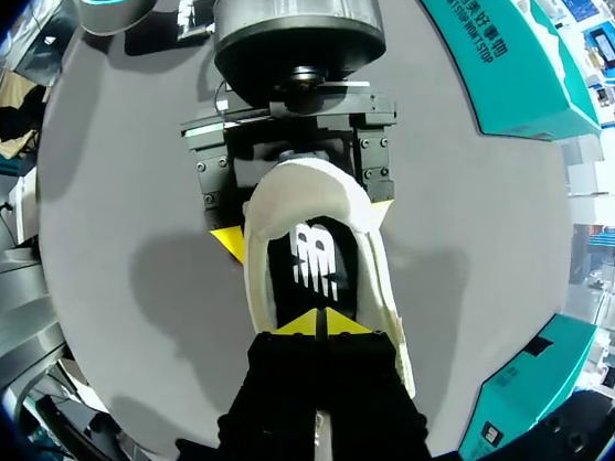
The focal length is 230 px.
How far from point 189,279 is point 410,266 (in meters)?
0.211

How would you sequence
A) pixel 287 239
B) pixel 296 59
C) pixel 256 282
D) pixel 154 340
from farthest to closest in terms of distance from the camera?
pixel 154 340 → pixel 287 239 → pixel 256 282 → pixel 296 59

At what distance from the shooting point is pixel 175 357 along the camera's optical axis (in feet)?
0.625

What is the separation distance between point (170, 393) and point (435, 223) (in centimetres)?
35.8

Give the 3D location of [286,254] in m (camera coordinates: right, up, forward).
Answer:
(-0.014, -0.016, 0.156)

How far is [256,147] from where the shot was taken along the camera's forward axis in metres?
0.192

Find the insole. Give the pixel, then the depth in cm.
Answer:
(319, 263), 15.7 cm

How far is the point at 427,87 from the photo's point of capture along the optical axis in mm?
210

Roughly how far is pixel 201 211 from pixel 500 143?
1.243 ft

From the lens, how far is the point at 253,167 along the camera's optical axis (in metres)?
0.192

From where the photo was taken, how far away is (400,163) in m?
0.209

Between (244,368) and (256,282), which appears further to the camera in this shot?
(244,368)

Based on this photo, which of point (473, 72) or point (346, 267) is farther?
point (473, 72)

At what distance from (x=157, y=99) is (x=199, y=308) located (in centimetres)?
21.1

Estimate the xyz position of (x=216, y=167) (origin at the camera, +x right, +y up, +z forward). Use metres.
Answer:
(-0.055, 0.038, 0.130)

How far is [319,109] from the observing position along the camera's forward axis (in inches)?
4.58

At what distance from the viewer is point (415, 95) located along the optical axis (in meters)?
0.208

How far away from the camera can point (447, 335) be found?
22.8cm
